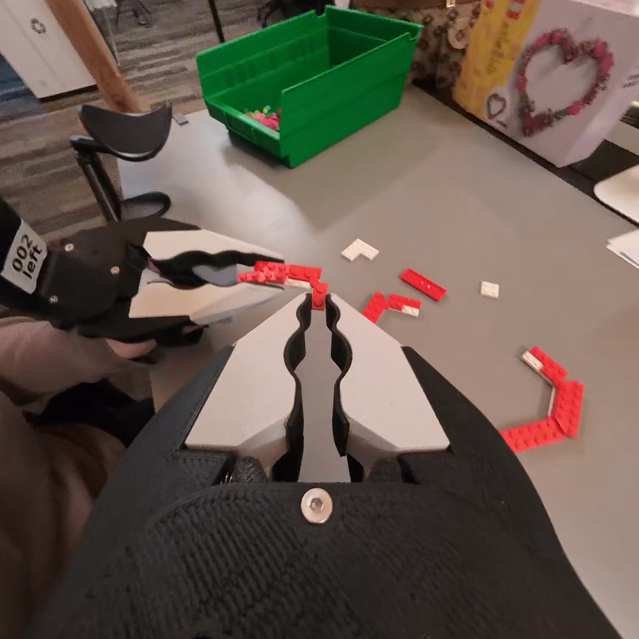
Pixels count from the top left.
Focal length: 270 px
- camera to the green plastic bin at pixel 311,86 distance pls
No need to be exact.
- 344 mm
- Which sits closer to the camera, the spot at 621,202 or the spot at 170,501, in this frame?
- the spot at 170,501
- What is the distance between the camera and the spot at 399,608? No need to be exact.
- 39 mm
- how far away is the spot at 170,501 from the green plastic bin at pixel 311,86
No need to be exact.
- 444 mm
